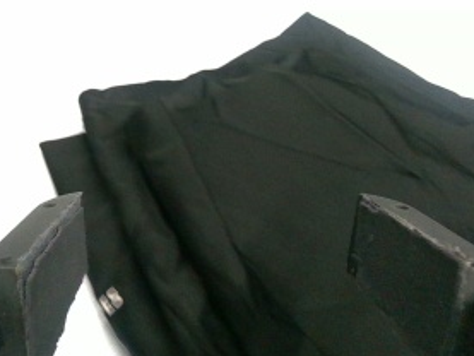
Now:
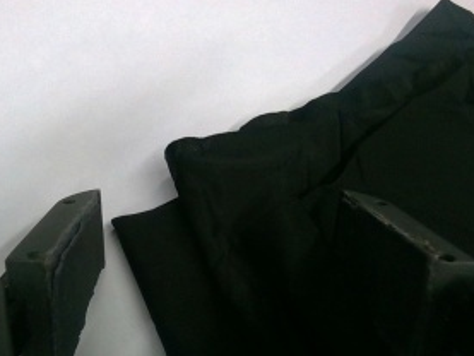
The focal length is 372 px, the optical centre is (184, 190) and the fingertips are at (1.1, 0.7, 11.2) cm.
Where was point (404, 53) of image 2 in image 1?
[270, 47]
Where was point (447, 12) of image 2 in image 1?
[307, 22]
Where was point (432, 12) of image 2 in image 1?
[296, 22]
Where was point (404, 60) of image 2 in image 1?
[269, 51]
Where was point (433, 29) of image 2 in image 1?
[295, 32]
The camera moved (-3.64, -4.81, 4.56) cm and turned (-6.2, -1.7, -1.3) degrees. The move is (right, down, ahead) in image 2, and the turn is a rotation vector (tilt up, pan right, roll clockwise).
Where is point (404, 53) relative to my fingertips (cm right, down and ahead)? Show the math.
Match in image 1: (270, 47)
Lens distortion: small
Corrected for the turn = (270, 47) rotated by (6.2, 1.7, 1.3) degrees = (290, 0)
Parallax in x = 290 - 404 = -114 px
Pixels from centre = 290 - 184 = 106 px
Depth = (focal length * move right - pixels from centre * move ahead) / parallax = (372 * (-3.64) - 106 * 4.56) / (-114) = (-1354.08 - 483.36) / (-114) = -1837.44 / (-114) = 16.1 cm
Right of the camera = (x - centre x) * depth / focal length = (404 - 184) * 16.1 / 372 = 9.5 cm
Down from the camera = (y - centre y) * depth / focal length = (53 - 190) * 16.1 / 372 = -5.9 cm
From the fingertips = (right, down, depth) - fingertips = (9.5, -5.9, 16.1) - (1.1, 0.7, 11.2) = (8.4, -6.6, 4.9) cm
Between the fingers? no
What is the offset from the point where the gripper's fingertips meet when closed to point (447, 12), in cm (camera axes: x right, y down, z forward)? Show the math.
Match in image 1: (307, 22)
Lens distortion: small
Corrected for the turn = (307, 22) rotated by (6.2, 1.7, 1.3) degrees = (331, -28)
Parallax in x = 331 - 447 = -116 px
Pixels from centre = 331 - 184 = 147 px
Depth = (focal length * move right - pixels from centre * move ahead) / parallax = (372 * (-3.64) - 147 * 4.56) / (-116) = (-1354.08 - 670.32) / (-116) = -2024.4 / (-116) = 17.5 cm
Right of the camera = (x - centre x) * depth / focal length = (447 - 184) * 17.5 / 372 = 12.4 cm
Down from the camera = (y - centre y) * depth / focal length = (12 - 190) * 17.5 / 372 = -8.4 cm
From the fingertips = (right, down, depth) - fingertips = (12.4, -8.4, 17.5) - (1.1, 0.7, 11.2) = (11.3, -9.1, 6.3) cm
Between the fingers? no
